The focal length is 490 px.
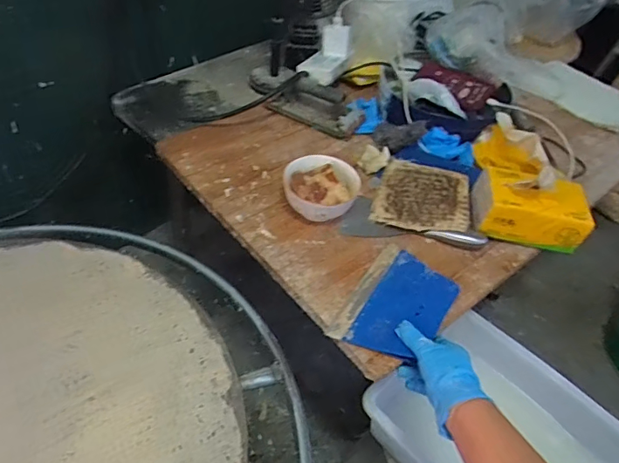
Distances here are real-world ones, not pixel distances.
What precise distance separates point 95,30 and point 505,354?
0.943m

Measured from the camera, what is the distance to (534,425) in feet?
2.768

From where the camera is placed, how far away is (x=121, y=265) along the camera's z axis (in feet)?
2.133

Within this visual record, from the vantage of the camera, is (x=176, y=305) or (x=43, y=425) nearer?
(x=43, y=425)

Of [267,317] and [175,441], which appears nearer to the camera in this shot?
[175,441]

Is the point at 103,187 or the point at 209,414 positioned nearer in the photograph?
the point at 209,414

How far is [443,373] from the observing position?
544mm

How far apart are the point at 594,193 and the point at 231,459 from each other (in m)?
0.912

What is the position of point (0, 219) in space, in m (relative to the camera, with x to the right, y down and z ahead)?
(-0.674, -0.027, 1.033)

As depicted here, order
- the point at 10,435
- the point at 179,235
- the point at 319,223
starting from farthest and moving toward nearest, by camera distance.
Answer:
the point at 179,235, the point at 319,223, the point at 10,435

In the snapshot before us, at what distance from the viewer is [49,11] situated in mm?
855

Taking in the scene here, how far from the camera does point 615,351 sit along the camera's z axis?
52.23 inches

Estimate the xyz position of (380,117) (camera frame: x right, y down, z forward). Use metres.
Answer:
(0.142, -0.230, 0.985)

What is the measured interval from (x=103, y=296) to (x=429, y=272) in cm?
45.2

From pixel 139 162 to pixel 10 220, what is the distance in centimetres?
30.6

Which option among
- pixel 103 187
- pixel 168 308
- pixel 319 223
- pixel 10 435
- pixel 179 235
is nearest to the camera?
pixel 10 435

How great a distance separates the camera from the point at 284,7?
1.063 metres

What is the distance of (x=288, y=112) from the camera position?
977 mm

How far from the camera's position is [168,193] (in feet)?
4.038

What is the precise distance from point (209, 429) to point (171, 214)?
830mm

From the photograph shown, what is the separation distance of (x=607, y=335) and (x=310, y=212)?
105.3 centimetres

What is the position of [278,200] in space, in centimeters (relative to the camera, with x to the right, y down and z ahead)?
(-5.1, -5.2, 79.8)

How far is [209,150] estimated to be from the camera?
0.858 m
